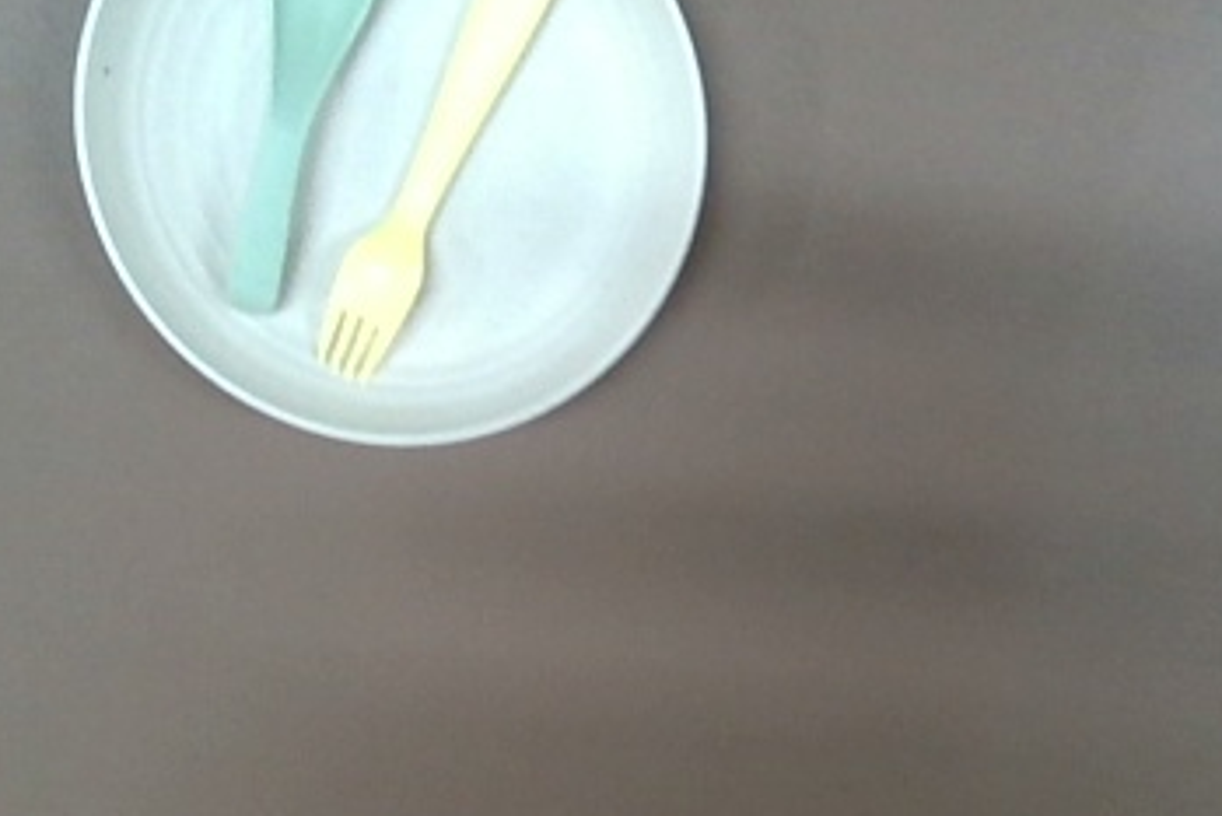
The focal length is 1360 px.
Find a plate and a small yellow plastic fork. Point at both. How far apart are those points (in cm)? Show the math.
Plate: pixel (565, 225), depth ≈ 46.9 cm
Small yellow plastic fork: pixel (379, 278), depth ≈ 46.0 cm
Offset in the image plane ≈ 6.5 cm
Depth offset = 46.9 − 46.0 = 0.9 cm
Distance = √(offset in the image plane² + depth offset²) = √(6.5² + 0.9²) = 6.6 cm
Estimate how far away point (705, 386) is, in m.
0.493
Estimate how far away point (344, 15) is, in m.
0.433
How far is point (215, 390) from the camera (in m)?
0.476
